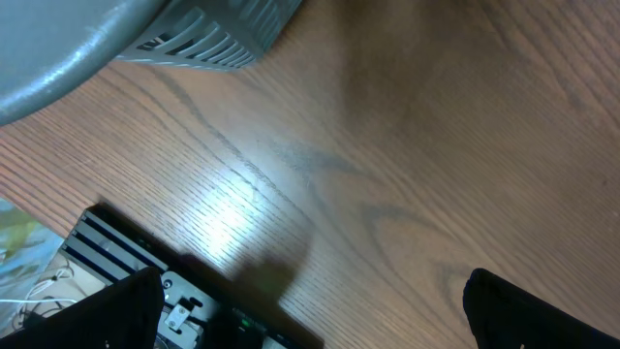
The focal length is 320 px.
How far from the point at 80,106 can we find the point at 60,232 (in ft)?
0.476

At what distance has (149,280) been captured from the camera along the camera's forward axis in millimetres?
89

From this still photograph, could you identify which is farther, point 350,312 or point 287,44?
point 350,312

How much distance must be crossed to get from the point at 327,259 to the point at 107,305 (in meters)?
0.295

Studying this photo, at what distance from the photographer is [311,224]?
34.6 cm

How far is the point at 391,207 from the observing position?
0.341m

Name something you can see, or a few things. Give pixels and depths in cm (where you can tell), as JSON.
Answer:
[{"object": "grey mesh basket", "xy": [202, 35]}, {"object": "black rail", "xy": [127, 253], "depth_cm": 33.6}]

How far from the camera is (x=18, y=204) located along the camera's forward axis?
1.139 feet

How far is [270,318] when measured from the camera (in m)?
0.367

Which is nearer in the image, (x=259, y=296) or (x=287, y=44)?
(x=287, y=44)

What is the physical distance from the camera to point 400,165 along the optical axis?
1.092 feet

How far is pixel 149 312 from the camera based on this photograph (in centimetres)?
8.9

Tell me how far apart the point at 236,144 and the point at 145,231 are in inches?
5.68

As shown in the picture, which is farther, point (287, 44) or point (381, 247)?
point (381, 247)

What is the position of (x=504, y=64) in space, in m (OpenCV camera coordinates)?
(0.193, -0.111, 0.314)

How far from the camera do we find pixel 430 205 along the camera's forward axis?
340 mm

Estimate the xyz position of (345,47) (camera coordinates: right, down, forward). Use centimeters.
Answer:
(3.3, -12.7, 31.3)

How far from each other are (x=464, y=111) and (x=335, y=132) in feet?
0.440
